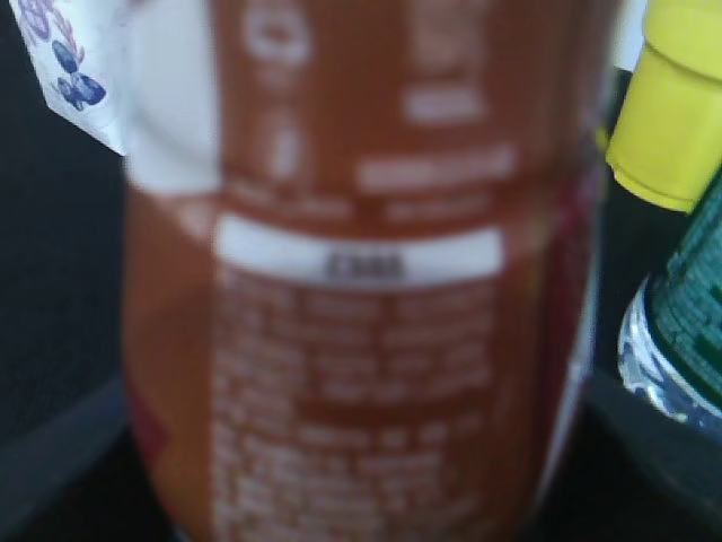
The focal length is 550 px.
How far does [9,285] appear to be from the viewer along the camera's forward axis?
0.164 meters

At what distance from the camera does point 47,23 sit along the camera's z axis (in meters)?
0.183

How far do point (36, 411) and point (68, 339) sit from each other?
2.2 cm

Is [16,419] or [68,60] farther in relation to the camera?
[68,60]

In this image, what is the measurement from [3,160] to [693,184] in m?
0.242

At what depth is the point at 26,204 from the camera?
187 mm

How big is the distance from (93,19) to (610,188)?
0.595 feet

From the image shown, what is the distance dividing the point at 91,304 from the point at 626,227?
0.550 ft

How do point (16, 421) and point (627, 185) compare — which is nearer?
point (16, 421)

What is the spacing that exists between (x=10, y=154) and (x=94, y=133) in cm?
3.1

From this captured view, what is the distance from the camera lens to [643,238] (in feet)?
0.597

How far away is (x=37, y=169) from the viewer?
20.0 centimetres

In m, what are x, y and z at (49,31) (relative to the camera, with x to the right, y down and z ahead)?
(-0.105, -0.073, 0.186)

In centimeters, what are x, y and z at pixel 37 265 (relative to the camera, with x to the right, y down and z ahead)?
(-9.8, 0.5, 16.8)

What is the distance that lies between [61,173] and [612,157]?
199 mm

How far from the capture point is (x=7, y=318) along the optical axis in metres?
0.154

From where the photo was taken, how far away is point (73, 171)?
199 millimetres

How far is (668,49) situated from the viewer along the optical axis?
166mm

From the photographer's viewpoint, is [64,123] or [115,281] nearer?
[115,281]

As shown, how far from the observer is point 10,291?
0.531 ft

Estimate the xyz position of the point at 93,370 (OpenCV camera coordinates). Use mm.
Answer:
(-69, 31, 143)
